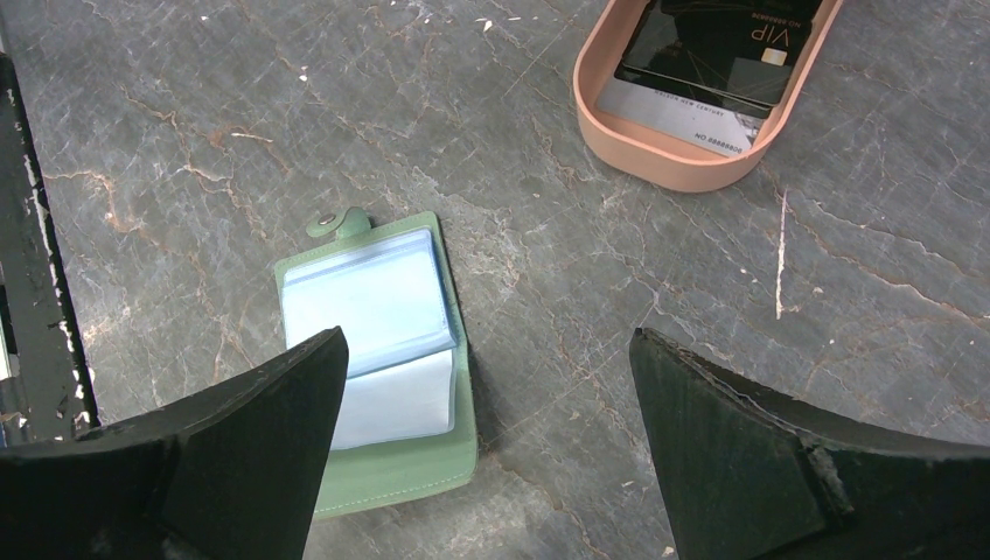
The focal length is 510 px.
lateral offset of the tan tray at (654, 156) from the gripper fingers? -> Looks like 0.079 meters to the right.
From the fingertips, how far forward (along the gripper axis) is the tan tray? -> That'd be 0.117 meters.
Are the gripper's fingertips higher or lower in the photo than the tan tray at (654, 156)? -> In the photo, the gripper's fingertips appear lower than the tan tray at (654, 156).
